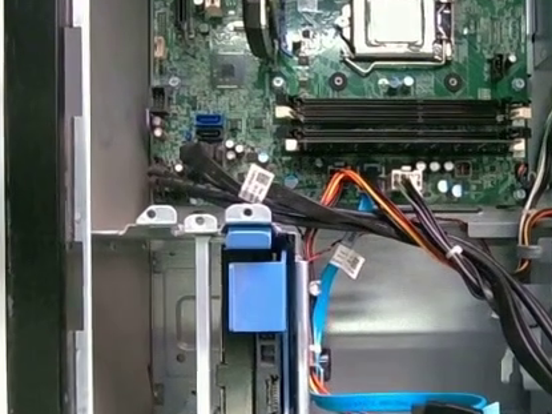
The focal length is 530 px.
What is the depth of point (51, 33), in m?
0.179
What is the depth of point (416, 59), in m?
0.339
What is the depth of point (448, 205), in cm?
34.8
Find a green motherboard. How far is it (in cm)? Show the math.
Position in the image: (210, 77)
Endpoints: (153, 65), (526, 65)
Span in pixels = 526 − 153 = 373 px
Physical span ≈ 24.2 cm
Depth = focal length × physical span / span in pixels = 530 × 24.2 / 373 = 34.4 cm
